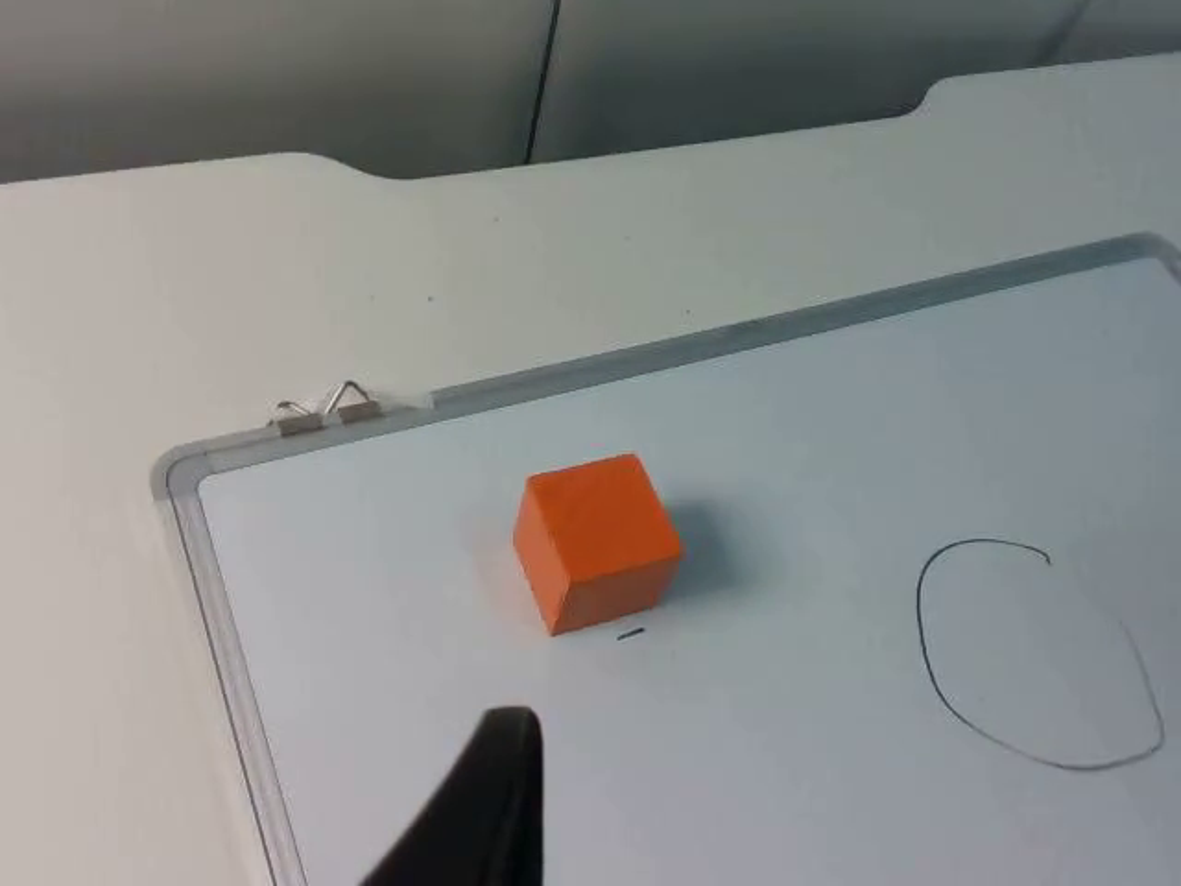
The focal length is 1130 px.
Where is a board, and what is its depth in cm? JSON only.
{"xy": [768, 737], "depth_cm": 46.8}
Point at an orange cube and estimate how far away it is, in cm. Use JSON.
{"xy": [596, 543], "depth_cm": 44.4}
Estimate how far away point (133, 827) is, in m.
0.41
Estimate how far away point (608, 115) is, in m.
0.72
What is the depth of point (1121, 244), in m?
0.69
